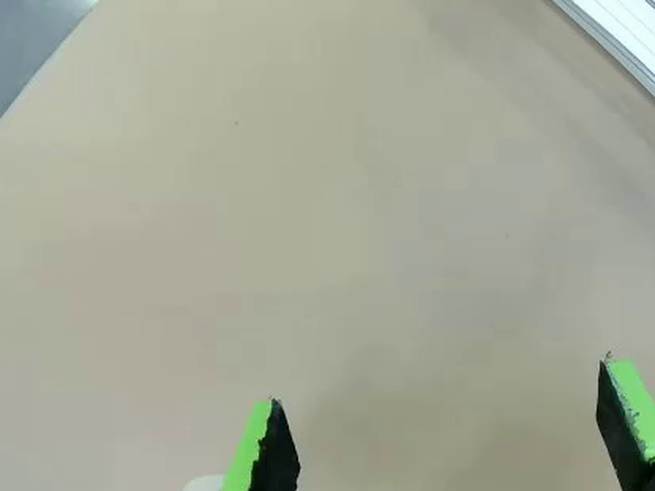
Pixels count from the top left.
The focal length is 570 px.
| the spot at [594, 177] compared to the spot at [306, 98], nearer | spot at [594, 177] |
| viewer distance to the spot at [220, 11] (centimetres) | 29.2 |
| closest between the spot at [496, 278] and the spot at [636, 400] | spot at [636, 400] |
